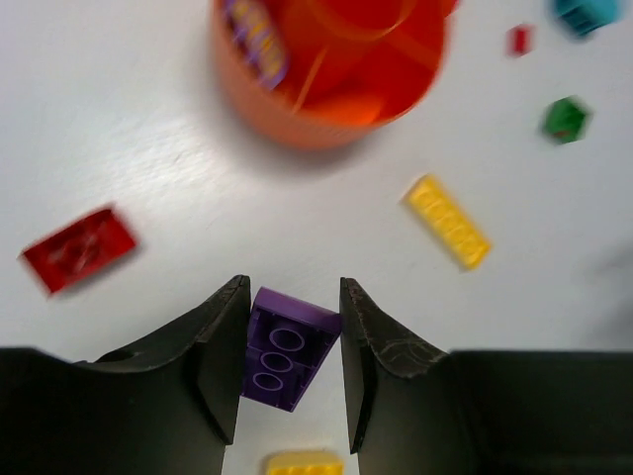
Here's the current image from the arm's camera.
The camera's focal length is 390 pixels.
Which direction should the small yellow plastic brick at pixel (429, 200) be pushed, toward the camera or away from the camera, so it ends up the same distance from the lens as the purple brick at pixel (293, 333)?
=> Toward the camera
In the picture, if the small yellow plastic brick at pixel (429, 200) slid a little to the left, would the sideways gap between the small yellow plastic brick at pixel (429, 200) and the purple brick at pixel (293, 333) widen?
=> No
To slide the purple brick at pixel (293, 333) away from the small yellow plastic brick at pixel (429, 200), which way do I push it, left or right, from the camera's view?
=> Left
If the small yellow plastic brick at pixel (429, 200) and the purple brick at pixel (293, 333) were towed in a line straight toward the camera, would the purple brick at pixel (293, 333) be in front?
=> Yes
